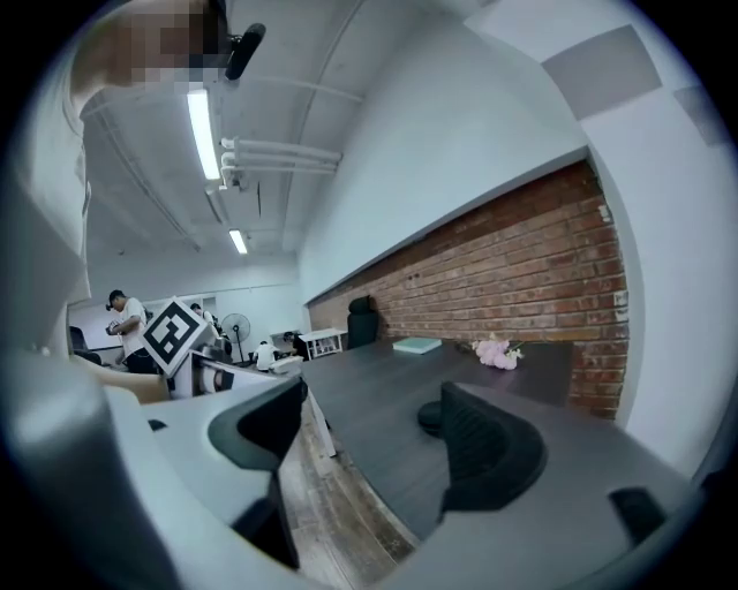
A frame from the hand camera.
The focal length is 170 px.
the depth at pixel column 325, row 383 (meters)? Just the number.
0.680
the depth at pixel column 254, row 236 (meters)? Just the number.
3.595
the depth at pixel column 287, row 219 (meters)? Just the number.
3.251
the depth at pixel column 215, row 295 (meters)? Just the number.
3.662
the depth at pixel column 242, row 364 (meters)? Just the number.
3.629
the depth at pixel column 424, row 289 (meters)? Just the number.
1.134
